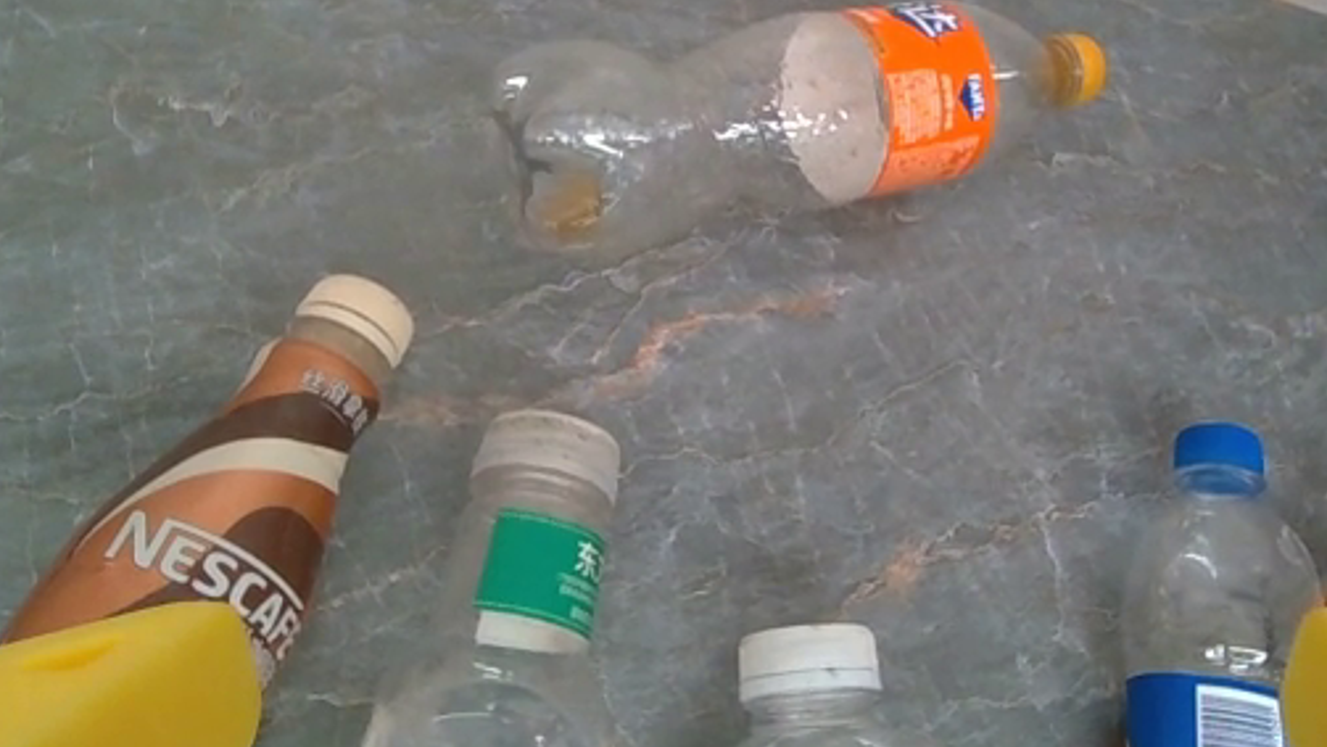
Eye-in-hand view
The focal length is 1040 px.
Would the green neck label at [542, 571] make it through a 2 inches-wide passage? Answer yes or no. yes
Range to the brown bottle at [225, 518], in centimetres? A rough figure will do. 24
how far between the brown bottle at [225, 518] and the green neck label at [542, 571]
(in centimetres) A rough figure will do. 8
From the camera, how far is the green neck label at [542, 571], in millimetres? 263
